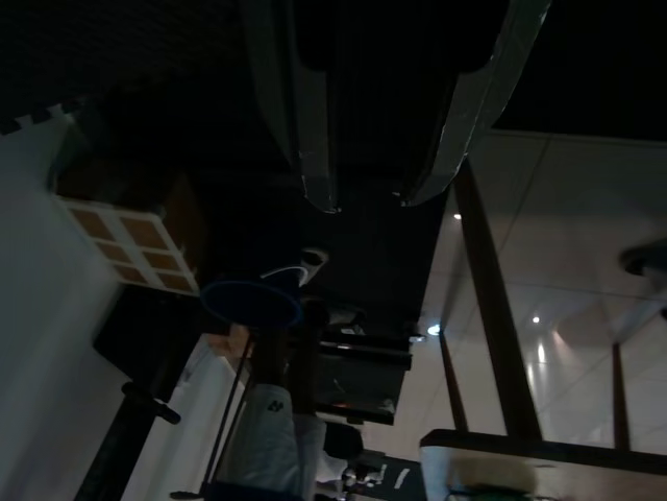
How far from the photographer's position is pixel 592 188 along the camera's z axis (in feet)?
3.506

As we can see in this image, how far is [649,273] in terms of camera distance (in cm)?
122.3

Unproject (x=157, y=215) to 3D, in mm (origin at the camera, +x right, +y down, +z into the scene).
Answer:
(-399, -87, 953)

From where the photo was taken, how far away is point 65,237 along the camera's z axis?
1.056 metres

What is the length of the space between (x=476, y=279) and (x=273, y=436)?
781 mm

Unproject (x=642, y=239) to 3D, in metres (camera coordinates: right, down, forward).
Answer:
(0.874, -0.039, 1.179)

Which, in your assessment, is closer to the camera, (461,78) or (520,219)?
(461,78)

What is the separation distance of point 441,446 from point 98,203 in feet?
2.905

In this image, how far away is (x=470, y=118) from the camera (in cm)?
7.4

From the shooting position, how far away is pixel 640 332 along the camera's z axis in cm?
154.2

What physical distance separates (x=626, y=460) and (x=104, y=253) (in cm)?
117.9

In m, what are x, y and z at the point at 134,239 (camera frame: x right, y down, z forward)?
(-0.497, -0.035, 1.048)

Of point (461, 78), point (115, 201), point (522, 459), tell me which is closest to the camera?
point (461, 78)

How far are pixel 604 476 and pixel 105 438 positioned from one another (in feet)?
3.592

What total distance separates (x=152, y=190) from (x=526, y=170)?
3.013 feet

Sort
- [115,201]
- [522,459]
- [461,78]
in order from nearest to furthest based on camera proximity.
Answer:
[461,78]
[522,459]
[115,201]

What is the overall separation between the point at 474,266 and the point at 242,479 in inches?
33.31

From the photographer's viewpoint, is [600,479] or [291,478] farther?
[291,478]

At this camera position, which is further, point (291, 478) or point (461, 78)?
point (291, 478)

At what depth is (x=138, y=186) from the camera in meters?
0.989

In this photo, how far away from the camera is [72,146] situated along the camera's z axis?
1.041m

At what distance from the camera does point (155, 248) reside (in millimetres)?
1068

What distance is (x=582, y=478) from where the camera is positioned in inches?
19.43
